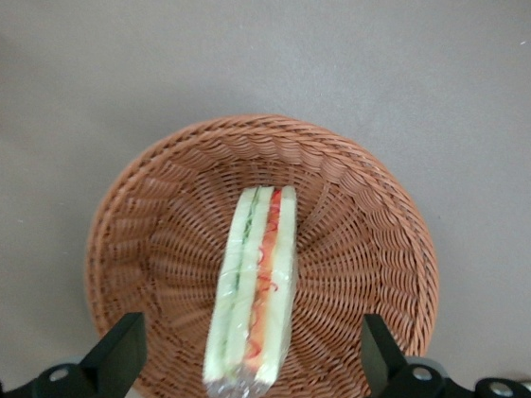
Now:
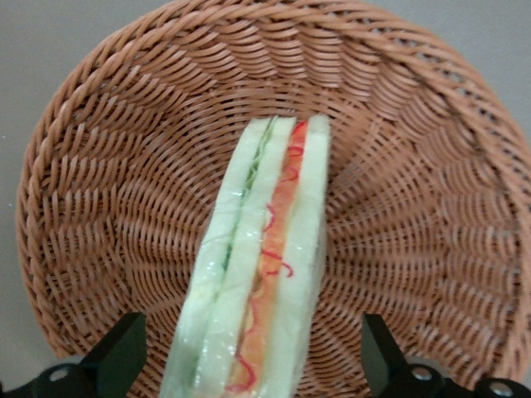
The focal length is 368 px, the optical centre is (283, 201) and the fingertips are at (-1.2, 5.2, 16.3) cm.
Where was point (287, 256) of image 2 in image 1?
[273, 278]
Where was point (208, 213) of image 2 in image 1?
[217, 251]
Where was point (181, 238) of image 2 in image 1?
[197, 270]
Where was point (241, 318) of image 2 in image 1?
[249, 317]
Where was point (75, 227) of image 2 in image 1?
[122, 267]
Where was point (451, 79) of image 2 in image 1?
[365, 167]
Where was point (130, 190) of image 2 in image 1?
[159, 238]
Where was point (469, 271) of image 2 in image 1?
[394, 280]
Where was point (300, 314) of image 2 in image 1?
[283, 313]
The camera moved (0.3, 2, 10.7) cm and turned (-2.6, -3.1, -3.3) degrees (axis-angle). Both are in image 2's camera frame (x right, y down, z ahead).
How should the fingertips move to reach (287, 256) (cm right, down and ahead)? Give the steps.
Match in image 1: (273, 278)
Lens distortion: small
Corrected for the turn = (273, 278) rotated by (2.6, 3.1, 3.3) degrees = (289, 261)
Disparity in y = 261 - 256 = 5 px, too small to triangulate
Depth by eye ≈ 15.5 cm
Right of the camera = (x - centre x) · depth / focal length = (287 - 283) · 15.5 / 368 = 0.2 cm
Down from the camera = (y - centre y) · depth / focal length = (256 - 201) · 15.5 / 368 = 2.3 cm
From the fingertips = (right, down, depth) - fingertips = (0.2, 2.3, 15.5) - (-1.2, 5.2, 16.3) = (1.4, -2.9, -0.8) cm
If I closed now, would that point be between the fingertips? no
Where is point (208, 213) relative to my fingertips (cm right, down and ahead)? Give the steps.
Match in image 1: (217, 251)
Lens distortion: small
Corrected for the turn = (217, 251) rotated by (2.6, 3.1, 3.3) degrees = (235, 230)
Disparity in x = 235 - 208 = 27 px
Pixels from centre = 235 - 283 = -48 px
Depth = (focal length · move right - pixels from centre · move ahead) / disparity = (368 · 0.3 - (-48) · 10.7) / 27 = (110.4 - (-513.6)) / 27 = 624 / 27 = 23.1 cm
Right of the camera = (x - centre x) · depth / focal length = (208 - 283) · 23.1 / 368 = -4.7 cm
Down from the camera = (y - centre y) · depth / focal length = (213 - 201) · 23.1 / 368 = 0.8 cm
From the fingertips = (right, down, depth) - fingertips = (-4.7, 0.8, 23.1) - (-1.2, 5.2, 16.3) = (-3.5, -4.4, 6.8) cm
If I closed now, would that point be between the fingertips? no
